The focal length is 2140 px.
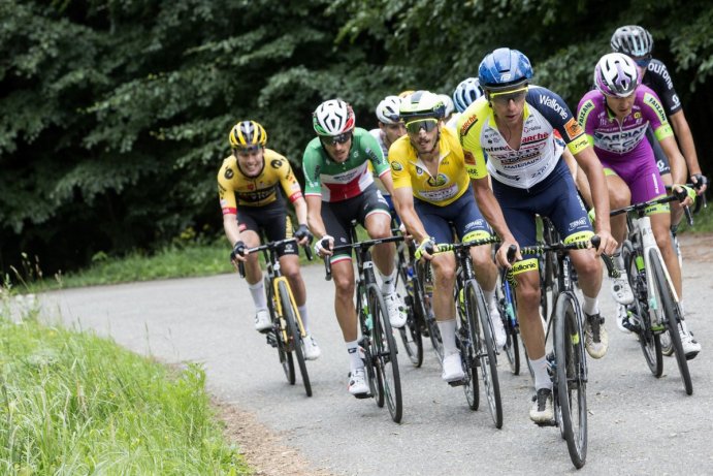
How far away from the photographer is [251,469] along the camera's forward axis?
40.4 ft

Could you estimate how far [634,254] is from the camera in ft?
47.4

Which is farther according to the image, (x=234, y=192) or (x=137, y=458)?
(x=234, y=192)

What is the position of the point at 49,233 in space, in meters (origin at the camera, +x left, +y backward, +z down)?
(7.22, -50.19, -0.10)

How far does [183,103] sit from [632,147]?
28.5 metres

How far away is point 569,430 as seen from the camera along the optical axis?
33.7 feet

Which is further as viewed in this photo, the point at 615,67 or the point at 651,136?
the point at 651,136

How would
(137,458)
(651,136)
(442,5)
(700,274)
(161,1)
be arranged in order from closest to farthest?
(137,458) → (651,136) → (700,274) → (442,5) → (161,1)

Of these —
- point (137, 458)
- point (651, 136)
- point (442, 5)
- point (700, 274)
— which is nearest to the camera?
point (137, 458)

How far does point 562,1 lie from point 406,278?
13762mm

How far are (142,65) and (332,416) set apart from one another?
3153 cm

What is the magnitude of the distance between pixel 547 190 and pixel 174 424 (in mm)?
2703

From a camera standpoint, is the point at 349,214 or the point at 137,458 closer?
the point at 137,458

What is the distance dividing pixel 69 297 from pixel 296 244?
19.6 m

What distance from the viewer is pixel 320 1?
4087 cm

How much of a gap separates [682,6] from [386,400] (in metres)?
16.0

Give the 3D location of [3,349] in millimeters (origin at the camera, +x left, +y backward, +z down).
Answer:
(2828, -17141, 893)

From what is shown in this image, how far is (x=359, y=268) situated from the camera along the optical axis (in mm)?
15250

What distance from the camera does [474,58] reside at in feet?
111

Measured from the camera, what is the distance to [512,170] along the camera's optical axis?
1281cm

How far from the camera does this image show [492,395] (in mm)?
12859

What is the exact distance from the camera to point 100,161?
46250 mm

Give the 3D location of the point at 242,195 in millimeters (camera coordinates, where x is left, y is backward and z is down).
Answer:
(970, -18281, -362)
